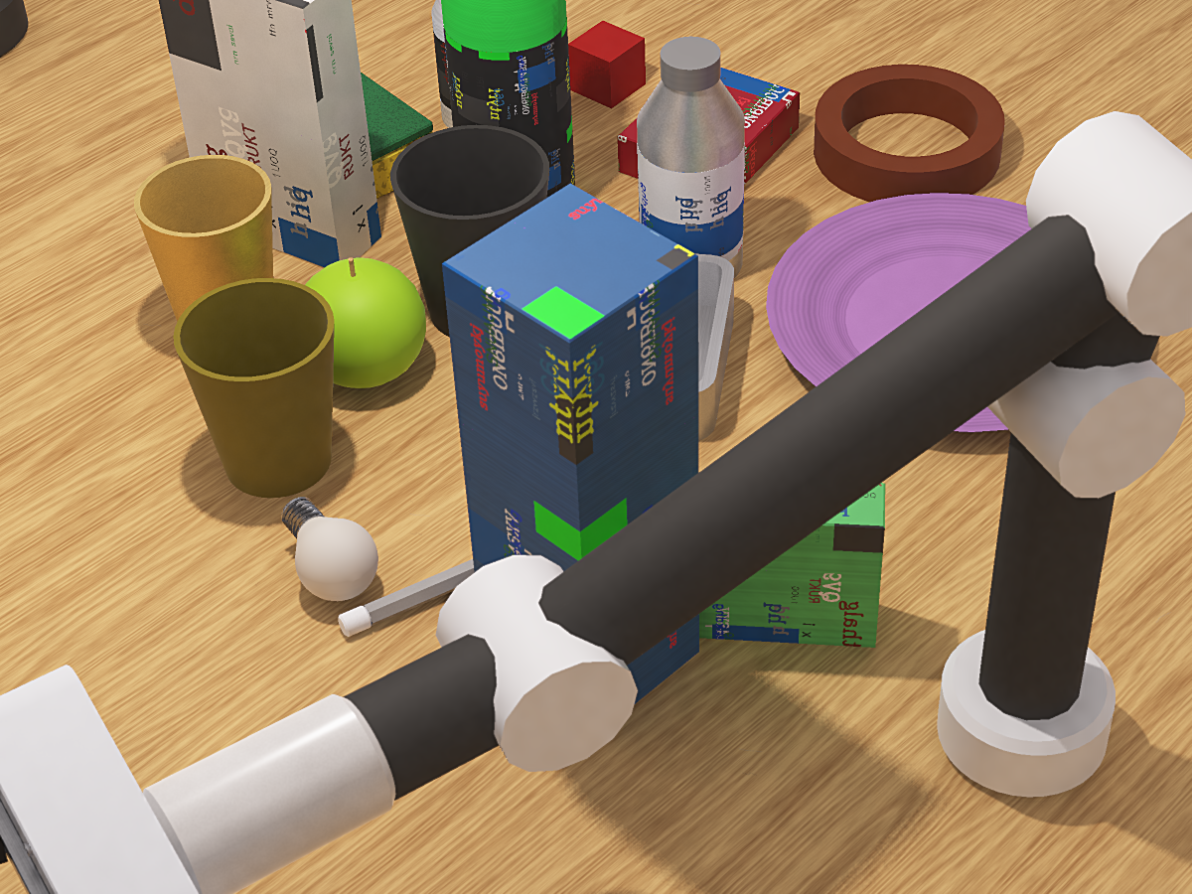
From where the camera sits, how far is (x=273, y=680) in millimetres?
965

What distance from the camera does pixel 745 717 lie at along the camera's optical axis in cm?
94.1

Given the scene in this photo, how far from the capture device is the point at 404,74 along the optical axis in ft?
4.305

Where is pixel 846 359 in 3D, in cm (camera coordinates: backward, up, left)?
(-109.6, 4.4, -12.6)

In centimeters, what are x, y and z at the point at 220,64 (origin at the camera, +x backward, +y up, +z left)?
(-111.9, 19.6, 19.3)

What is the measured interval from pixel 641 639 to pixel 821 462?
9.1 cm

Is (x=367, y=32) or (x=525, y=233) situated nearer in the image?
(x=525, y=233)

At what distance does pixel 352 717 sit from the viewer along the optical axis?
757mm

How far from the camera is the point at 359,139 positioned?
114.3 centimetres

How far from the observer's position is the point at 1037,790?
35.30 inches

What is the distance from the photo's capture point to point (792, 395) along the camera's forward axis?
1.090m

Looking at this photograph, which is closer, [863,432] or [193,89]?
[863,432]

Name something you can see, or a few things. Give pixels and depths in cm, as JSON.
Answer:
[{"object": "bulb", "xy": [330, 551], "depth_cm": 97.4}]

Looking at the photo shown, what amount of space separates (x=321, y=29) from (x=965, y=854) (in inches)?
19.98

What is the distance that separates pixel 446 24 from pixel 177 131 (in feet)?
0.770

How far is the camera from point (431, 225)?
42.06 inches

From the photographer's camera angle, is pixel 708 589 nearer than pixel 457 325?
Yes

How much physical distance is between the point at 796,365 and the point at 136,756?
1.227ft
